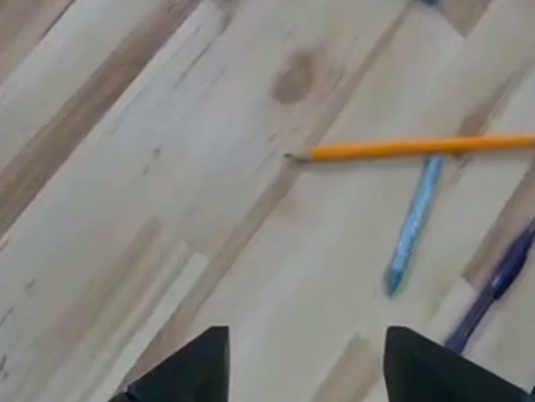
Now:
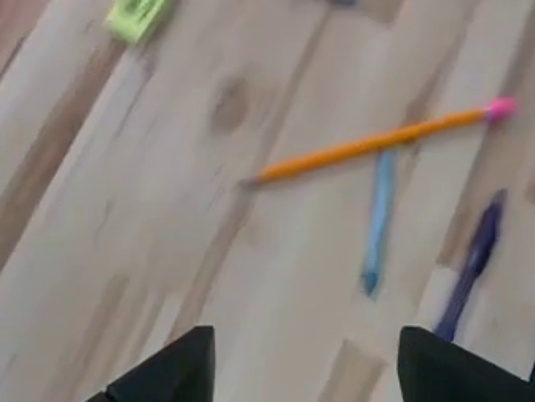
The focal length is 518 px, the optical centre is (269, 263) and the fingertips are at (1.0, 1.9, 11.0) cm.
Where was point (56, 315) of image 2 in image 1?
[85, 245]
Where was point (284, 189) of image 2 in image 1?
[330, 171]
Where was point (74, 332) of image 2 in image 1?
[99, 266]
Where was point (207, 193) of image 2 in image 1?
[256, 159]
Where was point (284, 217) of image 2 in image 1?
[323, 199]
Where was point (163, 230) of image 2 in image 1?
[206, 185]
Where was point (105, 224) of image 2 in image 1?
[152, 166]
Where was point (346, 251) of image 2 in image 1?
[376, 248]
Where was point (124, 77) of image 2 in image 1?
[200, 23]
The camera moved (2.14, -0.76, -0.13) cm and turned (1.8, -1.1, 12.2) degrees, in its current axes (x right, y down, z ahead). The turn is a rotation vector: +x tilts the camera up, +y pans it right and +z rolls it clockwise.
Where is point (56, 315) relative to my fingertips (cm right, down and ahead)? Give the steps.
Same point in image 1: (85, 245)
Lens distortion: small
Without the rotation = (85, 245) rotated by (-1.8, 1.1, -12.2) degrees = (98, 299)
Disparity in x = 98 - 56 = 42 px
Pixels from centre = 98 - 269 = -171 px
Depth = (focal length * move right - pixels from centre * move ahead) / disparity = (518 * 2.14 - (-171) * (-0.13)) / 42 = (1108.52 - 22.23) / 42 = 1086.29 / 42 = 25.9 cm
Right of the camera = (x - centre x) * depth / focal length = (56 - 269) * 25.9 / 518 = -10.7 cm
Down from the camera = (y - centre y) * depth / focal length = (315 - 263) * 25.9 / 518 = 2.6 cm
Offset = (right, down, depth) - fingertips = (-10.7, 2.6, 25.9) - (1.0, 1.9, 11.0) = (-11.7, 0.7, 14.9) cm
If I closed now, would that point be between the fingertips? no
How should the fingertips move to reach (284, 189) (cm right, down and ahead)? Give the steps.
Same point in image 1: (330, 171)
Lens distortion: small
Without the rotation = (330, 171) rotated by (-1.8, 1.1, -12.2) degrees = (321, 176)
Disparity in x = 321 - 284 = 37 px
Pixels from centre = 321 - 269 = 52 px
Depth = (focal length * move right - pixels from centre * move ahead) / disparity = (518 * 2.14 - 52 * (-0.13)) / 37 = (1108.52 - (-6.76)) / 37 = 1115.28 / 37 = 30.1 cm
Right of the camera = (x - centre x) * depth / focal length = (284 - 269) * 30.1 / 518 = 0.9 cm
Down from the camera = (y - centre y) * depth / focal length = (189 - 263) * 30.1 / 518 = -4.3 cm
Offset = (right, down, depth) - fingertips = (0.9, -4.3, 30.1) - (1.0, 1.9, 11.0) = (-0.1, -6.2, 19.1) cm
If I closed now, would that point be between the fingertips? no
